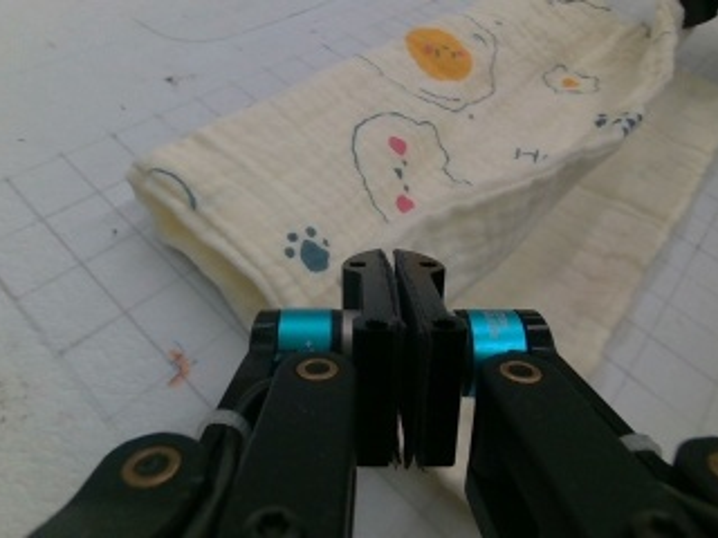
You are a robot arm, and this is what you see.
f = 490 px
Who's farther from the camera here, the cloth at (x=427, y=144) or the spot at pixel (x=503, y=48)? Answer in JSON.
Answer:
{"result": "spot at pixel (x=503, y=48)"}
